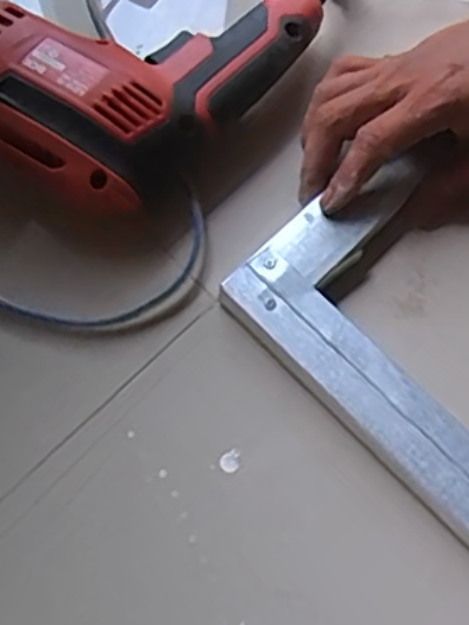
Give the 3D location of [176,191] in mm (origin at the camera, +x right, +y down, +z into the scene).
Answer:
(-31, -65, 414)

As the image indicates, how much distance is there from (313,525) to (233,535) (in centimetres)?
3.7

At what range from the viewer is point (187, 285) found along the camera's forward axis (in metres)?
0.418

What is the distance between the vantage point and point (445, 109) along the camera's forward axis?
385 mm

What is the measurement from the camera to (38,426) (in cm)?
39.6

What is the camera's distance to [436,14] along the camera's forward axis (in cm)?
49.7

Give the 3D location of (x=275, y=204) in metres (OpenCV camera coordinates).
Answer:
(0.024, -0.063, 0.447)

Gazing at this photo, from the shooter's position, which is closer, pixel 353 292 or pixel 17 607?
pixel 17 607

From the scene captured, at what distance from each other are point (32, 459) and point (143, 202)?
13.1cm

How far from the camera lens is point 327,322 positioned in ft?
1.300

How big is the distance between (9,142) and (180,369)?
14.4cm

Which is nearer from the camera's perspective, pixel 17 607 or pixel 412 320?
pixel 17 607

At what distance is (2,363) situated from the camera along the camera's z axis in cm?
40.7

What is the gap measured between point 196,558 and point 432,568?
0.352ft

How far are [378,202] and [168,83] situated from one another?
133mm

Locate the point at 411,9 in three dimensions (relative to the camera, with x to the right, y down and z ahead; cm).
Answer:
(12.0, -20.4, 49.7)

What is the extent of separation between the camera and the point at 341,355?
1.281 ft

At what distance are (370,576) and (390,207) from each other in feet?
0.589

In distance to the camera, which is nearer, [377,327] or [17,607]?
[17,607]

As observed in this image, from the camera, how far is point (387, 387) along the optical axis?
0.386m

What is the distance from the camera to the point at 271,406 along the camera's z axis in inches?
15.87
